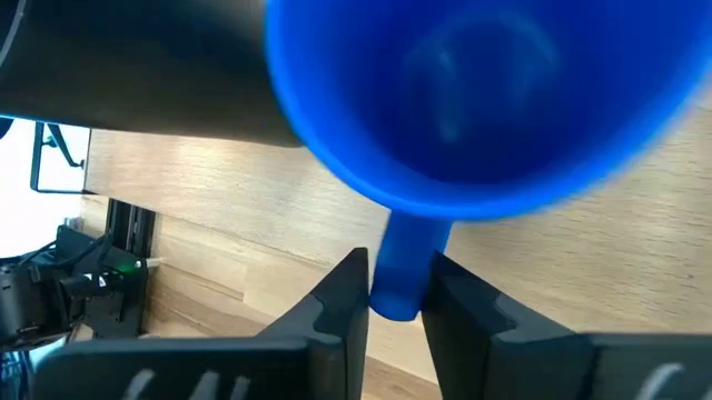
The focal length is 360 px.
Operator: am i right that point <237, 158> is further from camera than point <183, 293>
Robot: nope
Operator: Which sits further from the lens, point <131, 156> or point <288, 283>?
Robot: point <288, 283>
Operator: How far is it from point <131, 156> over to point <288, 283>? Report lengths in centimeters.
Robot: approximately 19.2 cm
Operator: Work out how far point <210, 259> is from the camera's viewpoint. Report lengths in centimeters.
Robot: approximately 43.2 cm
Operator: How far is it from point <63, 110> over to point <237, 158>? Report lengths in centimeters.
Robot: approximately 12.2 cm
Operator: Point <45, 115> — depth? Report lengths in centimeters.
Robot: approximately 9.6 cm
